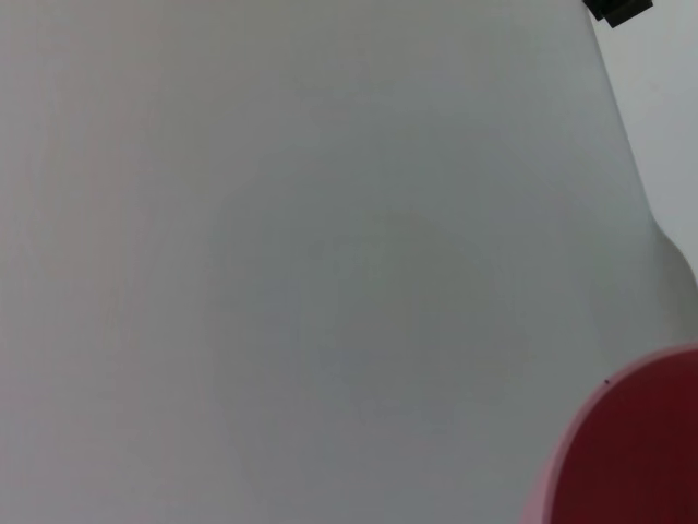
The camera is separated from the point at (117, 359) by 41.1 centimetres.
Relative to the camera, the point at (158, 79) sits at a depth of 46.6 centimetres.
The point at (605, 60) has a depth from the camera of 53.9 centimetres.
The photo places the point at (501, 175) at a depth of 50.5 centimetres.
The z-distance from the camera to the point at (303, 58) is 49.8 centimetres.
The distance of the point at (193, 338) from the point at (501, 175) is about 25.7 centimetres.
